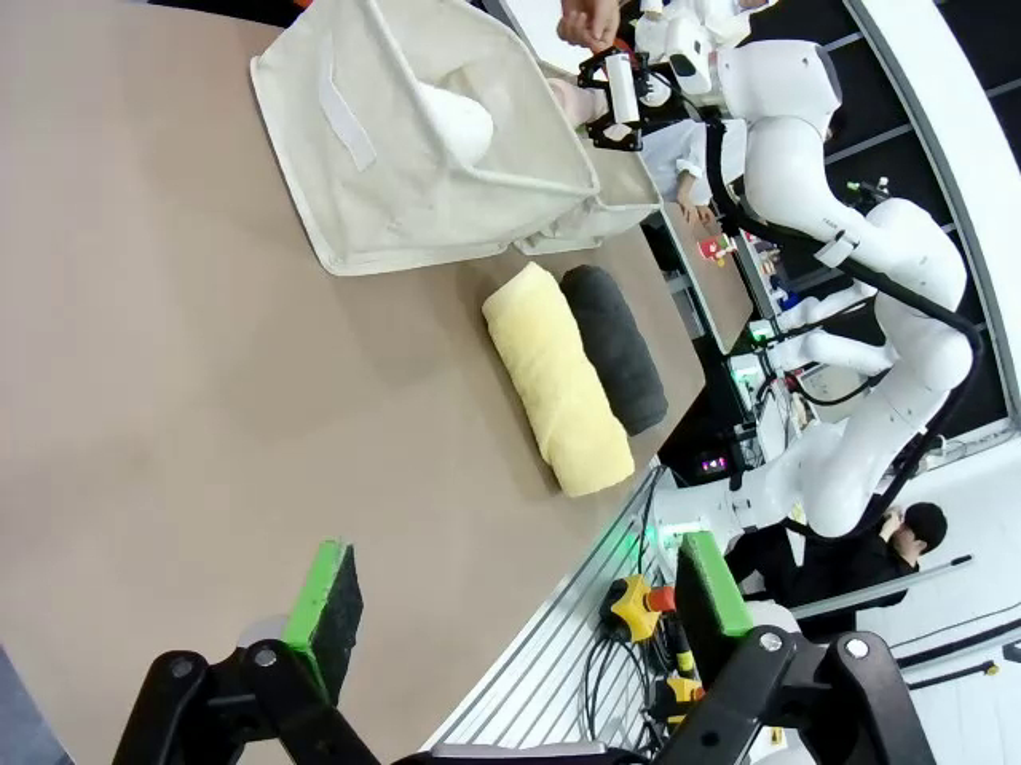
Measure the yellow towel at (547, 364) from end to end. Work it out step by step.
True size ≈ 20.8 cm
Edge pixels: (510, 281), (602, 486)
Size in the image = sqrt((602 - 510)^2 + (486 - 281)^2) = 225 px
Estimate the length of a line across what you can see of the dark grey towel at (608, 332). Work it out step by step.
True size ≈ 20.9 cm
Edge pixels: (578, 266), (651, 426)
Size in the image = sqrt((651 - 578)^2 + (426 - 266)^2) = 176 px
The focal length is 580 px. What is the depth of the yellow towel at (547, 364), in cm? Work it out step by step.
Distance from the camera = focal length * true size / size in the image = 580 * 20.8 / 225 = 53.6 cm
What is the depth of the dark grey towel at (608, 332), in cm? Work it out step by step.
Distance from the camera = focal length * true size / size in the image = 580 * 20.9 / 176 = 68.9 cm
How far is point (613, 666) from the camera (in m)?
0.798
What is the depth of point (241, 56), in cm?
39.7
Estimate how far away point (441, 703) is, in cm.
35.9
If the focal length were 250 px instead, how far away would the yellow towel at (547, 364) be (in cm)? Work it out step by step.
Distance from the camera = focal length * true size / size in the image = 250 * 20.8 / 225 = 23.1 cm
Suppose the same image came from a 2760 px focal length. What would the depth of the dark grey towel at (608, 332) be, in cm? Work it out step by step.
Distance from the camera = focal length * true size / size in the image = 2760 * 20.9 / 176 = 327.7 cm
